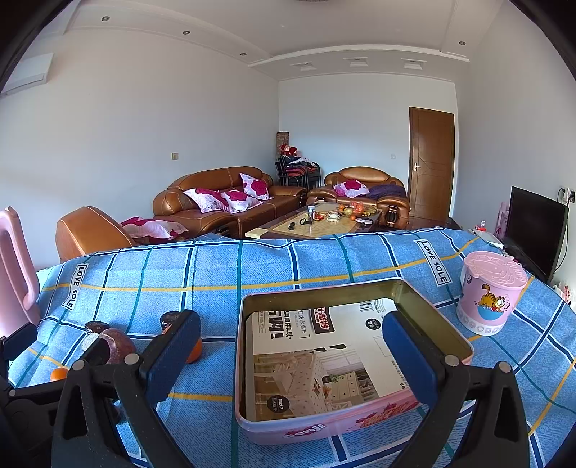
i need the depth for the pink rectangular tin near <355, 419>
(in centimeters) 11.4 cm
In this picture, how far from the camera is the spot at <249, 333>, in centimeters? 23.3 cm
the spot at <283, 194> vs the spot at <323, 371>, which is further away The spot at <283, 194>
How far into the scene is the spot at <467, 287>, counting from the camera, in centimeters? 21.6 cm
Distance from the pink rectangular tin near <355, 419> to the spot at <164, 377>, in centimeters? 12.7 cm
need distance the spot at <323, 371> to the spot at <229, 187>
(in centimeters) 284.3 cm
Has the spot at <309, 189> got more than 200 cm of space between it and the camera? Yes
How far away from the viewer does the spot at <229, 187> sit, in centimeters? 275.4 cm
